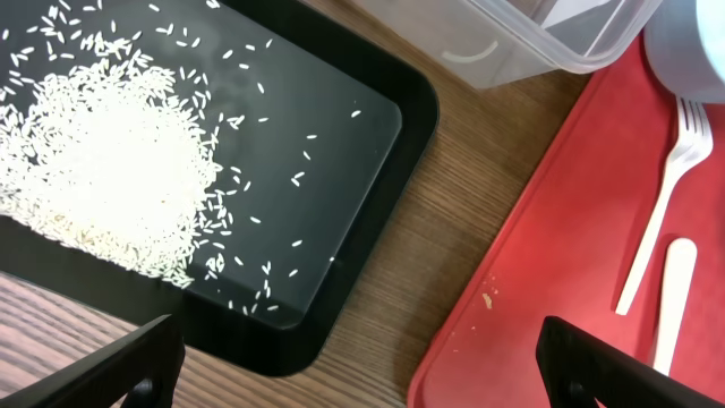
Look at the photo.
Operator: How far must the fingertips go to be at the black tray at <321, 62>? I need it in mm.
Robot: 179
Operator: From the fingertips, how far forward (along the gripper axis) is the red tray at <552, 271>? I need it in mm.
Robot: 145
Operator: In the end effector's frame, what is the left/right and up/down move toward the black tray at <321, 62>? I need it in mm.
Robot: left by 25; up by 51
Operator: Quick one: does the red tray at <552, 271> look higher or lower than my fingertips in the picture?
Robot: higher
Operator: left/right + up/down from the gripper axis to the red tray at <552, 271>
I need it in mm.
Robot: right by 136; down by 87
